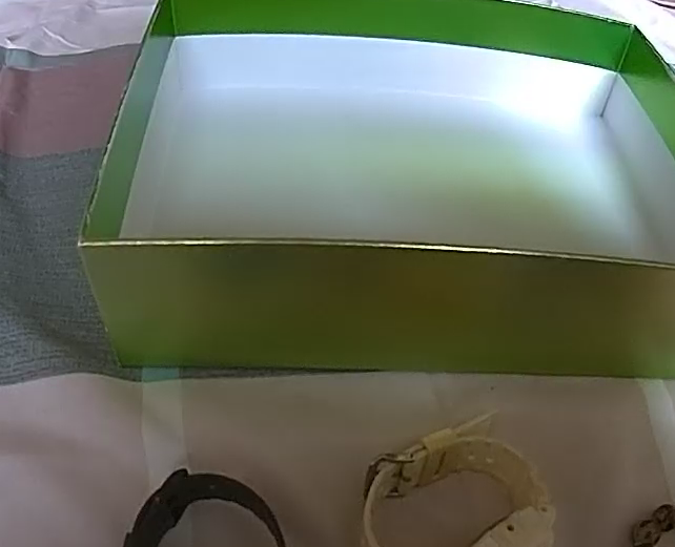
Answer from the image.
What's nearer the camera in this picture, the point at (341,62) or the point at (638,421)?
point at (638,421)
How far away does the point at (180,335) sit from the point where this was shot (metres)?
0.227
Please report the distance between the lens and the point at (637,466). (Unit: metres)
0.232
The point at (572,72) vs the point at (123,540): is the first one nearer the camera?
No.
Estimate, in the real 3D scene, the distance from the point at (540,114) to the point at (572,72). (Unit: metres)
0.034
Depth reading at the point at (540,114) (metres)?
0.382
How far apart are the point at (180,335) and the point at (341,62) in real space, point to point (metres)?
0.205
